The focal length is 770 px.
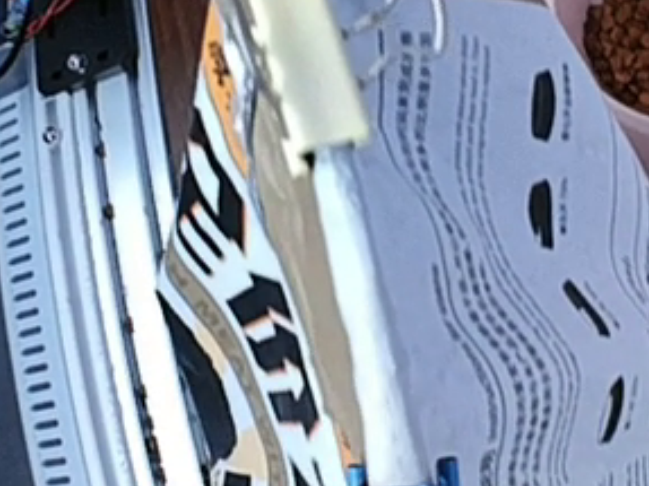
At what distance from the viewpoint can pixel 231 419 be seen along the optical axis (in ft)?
0.805

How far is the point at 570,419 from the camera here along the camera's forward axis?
0.163 m

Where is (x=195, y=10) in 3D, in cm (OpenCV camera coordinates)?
(-7.7, -13.5, 43.3)

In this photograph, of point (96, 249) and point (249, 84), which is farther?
point (96, 249)

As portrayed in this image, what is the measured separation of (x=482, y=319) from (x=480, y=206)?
3.1 cm

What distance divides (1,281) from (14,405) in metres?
0.075

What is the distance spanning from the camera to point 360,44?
156 millimetres

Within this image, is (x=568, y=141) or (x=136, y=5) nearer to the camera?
(x=568, y=141)

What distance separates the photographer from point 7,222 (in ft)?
1.471

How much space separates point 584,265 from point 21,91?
15.24 inches

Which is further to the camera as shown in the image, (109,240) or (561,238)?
(109,240)

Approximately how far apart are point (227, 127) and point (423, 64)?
45 millimetres

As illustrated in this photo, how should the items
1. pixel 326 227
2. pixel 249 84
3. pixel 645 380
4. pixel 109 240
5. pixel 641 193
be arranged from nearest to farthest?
pixel 326 227 < pixel 249 84 < pixel 645 380 < pixel 641 193 < pixel 109 240

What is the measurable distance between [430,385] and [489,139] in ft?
0.225

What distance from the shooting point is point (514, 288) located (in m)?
0.169

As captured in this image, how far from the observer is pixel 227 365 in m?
0.223

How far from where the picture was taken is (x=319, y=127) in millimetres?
104

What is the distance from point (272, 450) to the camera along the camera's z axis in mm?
208

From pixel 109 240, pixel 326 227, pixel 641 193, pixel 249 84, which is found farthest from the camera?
pixel 109 240

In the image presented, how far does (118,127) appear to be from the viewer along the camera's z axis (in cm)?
43.6

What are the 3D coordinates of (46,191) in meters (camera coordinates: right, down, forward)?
(-0.168, -0.028, 0.443)

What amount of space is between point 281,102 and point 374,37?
0.060 m

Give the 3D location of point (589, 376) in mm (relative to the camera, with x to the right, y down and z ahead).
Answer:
(60, 32, 168)
